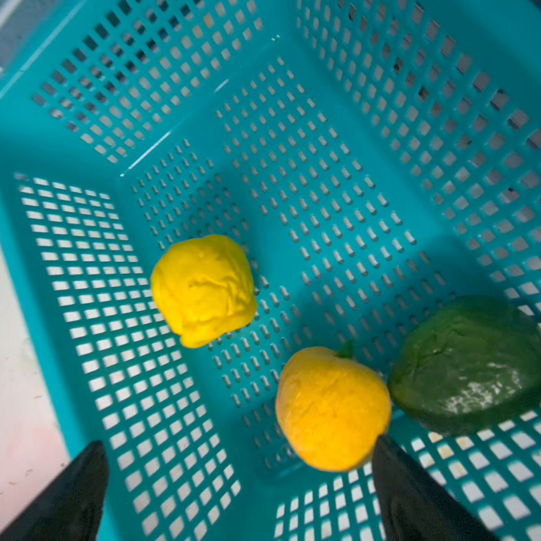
[request] In gripper-forward terms, how far away is the yellow-orange fruit near (332, 408) from the tips? Tell me briefly.
[reply] About 0.041 meters, forward only.
[request] Question for the scene: gripper goes 0.3 meters ahead in its facing direction — is the yellow fruit near (204, 290) still beyond it?
[reply] No.
[request] Looking at the image, how far left or right of the fingertips is the dark green fruit near (472, 365)? Answer in a sentence.
[reply] My estimate is 0.113 meters to the right.
[request] How far forward along the gripper's pointing direction does the dark green fruit near (472, 365) sit relative to the gripper's fingertips? Tell me briefly.
[reply] 0.051 meters along the approach axis.
